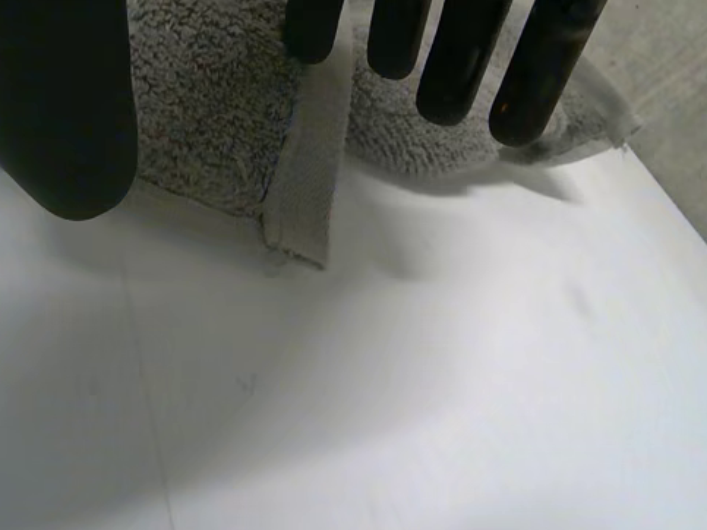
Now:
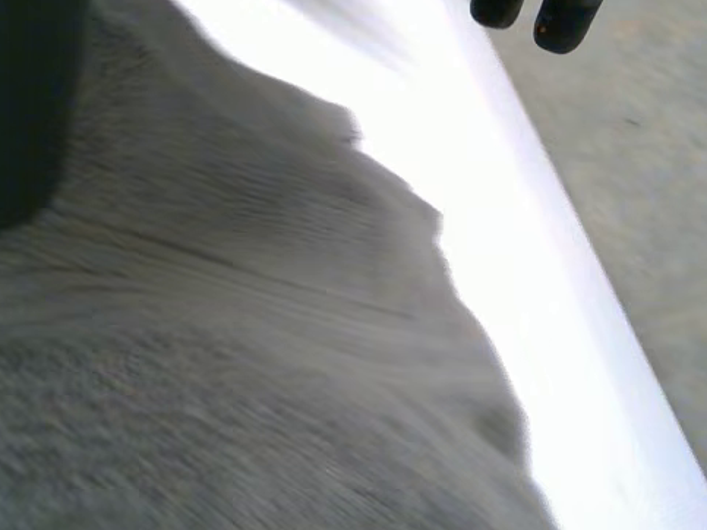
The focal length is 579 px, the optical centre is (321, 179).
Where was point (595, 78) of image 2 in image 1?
out of view
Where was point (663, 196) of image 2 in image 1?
out of view
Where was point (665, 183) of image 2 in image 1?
out of view
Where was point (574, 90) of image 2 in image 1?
[699, 40]
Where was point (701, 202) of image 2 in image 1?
out of view
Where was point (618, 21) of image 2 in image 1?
out of view
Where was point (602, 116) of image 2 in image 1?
out of view
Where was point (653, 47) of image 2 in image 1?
out of view
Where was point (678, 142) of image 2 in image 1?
out of view
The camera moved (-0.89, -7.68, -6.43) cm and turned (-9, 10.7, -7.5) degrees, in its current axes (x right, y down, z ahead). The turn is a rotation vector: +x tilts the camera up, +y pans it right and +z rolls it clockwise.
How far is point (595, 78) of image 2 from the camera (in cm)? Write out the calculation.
Same point in image 1: out of view, so can't triangulate
Depth ~ 61.8 cm
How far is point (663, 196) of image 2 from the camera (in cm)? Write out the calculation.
Same point in image 1: out of view, so can't triangulate
Depth ~ 57.1 cm
